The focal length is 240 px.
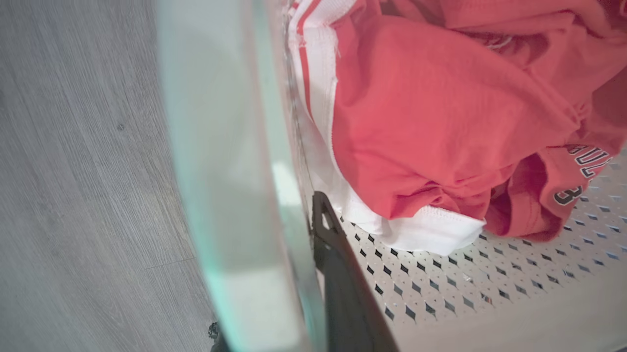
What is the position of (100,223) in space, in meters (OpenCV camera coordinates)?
(-0.349, 0.089, 0.384)

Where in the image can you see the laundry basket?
(490, 293)

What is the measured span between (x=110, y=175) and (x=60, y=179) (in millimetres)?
78

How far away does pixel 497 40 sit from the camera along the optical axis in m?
0.107

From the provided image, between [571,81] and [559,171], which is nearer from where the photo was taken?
[571,81]

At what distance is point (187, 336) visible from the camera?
0.463 metres

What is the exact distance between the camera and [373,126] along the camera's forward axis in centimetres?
11.1

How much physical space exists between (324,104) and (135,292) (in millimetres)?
521

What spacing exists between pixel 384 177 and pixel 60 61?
0.471 meters

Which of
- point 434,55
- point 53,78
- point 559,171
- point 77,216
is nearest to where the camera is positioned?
point 434,55

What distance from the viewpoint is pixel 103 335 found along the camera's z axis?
1.432ft

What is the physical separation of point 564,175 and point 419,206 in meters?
0.105

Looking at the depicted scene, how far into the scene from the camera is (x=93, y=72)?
1.094 feet

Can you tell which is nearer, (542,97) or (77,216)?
(542,97)

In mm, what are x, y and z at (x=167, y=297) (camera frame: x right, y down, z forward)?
(-267, 236, 433)

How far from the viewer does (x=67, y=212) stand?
372 mm

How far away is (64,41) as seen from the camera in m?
0.318

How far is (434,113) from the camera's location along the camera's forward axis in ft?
0.371
